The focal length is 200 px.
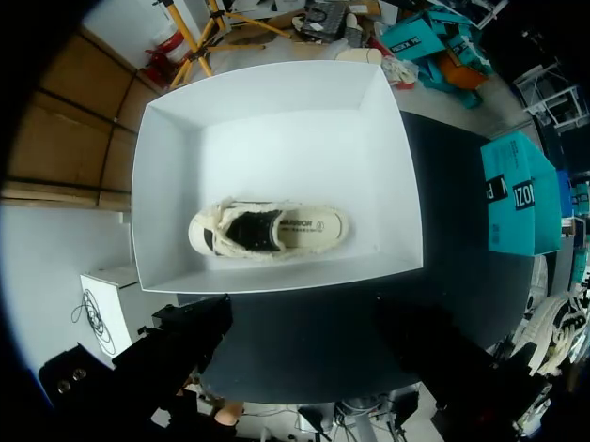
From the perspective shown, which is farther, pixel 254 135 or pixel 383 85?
pixel 254 135

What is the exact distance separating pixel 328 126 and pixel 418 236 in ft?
0.854

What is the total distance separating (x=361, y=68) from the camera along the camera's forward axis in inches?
8.62

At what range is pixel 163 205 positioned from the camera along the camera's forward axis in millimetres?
288

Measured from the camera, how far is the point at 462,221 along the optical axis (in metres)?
0.334

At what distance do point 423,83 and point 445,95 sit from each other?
27.4 cm

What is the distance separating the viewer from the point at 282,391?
333mm

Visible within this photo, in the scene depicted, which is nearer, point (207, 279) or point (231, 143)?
point (207, 279)

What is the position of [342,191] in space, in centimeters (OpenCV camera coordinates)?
(8.3, -5.2, 34.2)

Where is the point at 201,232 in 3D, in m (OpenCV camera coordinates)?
(-0.148, 0.016, 0.288)

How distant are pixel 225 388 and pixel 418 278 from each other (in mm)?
518

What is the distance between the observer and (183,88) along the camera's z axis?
0.217 metres

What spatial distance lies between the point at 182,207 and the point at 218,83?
239mm

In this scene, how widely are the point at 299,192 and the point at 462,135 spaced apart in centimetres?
46.1

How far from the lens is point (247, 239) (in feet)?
0.903

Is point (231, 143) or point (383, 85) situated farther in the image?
point (231, 143)

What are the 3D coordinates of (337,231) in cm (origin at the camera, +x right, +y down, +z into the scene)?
(6.7, 1.6, 30.7)

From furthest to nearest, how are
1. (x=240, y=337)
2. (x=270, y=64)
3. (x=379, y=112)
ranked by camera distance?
(x=240, y=337)
(x=379, y=112)
(x=270, y=64)

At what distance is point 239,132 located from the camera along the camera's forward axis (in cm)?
35.0

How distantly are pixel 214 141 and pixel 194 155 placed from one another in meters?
0.050

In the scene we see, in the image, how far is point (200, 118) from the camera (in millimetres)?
317

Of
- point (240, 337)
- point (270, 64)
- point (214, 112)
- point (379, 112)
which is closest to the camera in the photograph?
point (270, 64)

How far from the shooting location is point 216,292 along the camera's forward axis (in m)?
0.209
